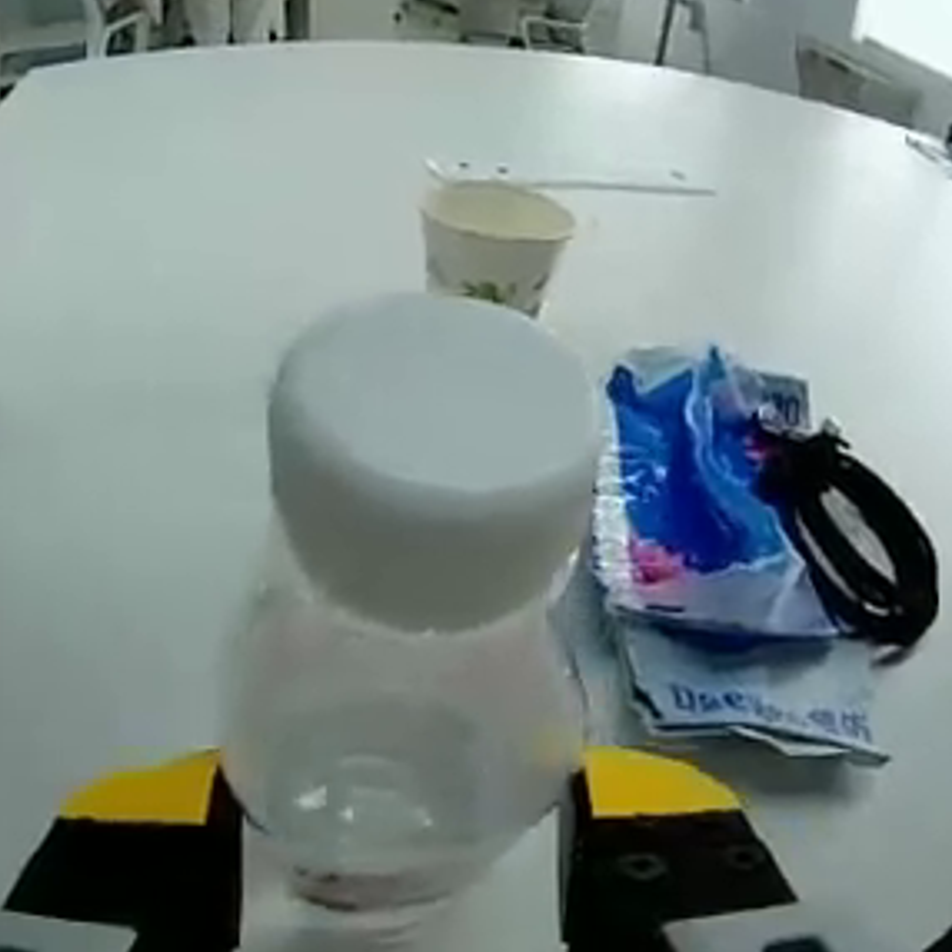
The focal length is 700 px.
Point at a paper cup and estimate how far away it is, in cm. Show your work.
Pixel: (494, 238)
Edge pixels: (425, 226), (557, 258)
Size in pixels = sqrt((557 - 425)^2 + (258 - 226)^2) = 136 px
Physical size: about 6.2 cm
Depth = focal length * physical size / size in pixels = 700 * 6.2 / 136 = 31.9 cm
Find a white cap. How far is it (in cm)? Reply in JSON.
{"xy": [434, 427], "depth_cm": 5.8}
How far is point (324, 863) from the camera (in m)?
0.09
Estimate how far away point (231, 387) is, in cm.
33.1
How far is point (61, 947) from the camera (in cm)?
5.2
